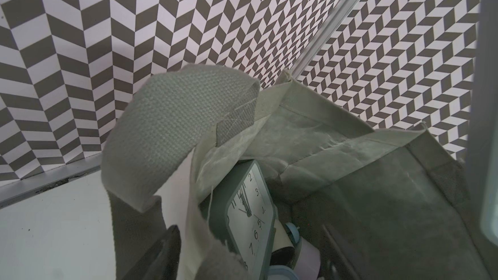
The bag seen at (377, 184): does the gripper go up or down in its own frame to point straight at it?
down
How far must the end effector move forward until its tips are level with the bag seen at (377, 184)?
about 0.11 m
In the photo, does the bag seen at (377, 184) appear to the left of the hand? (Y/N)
N
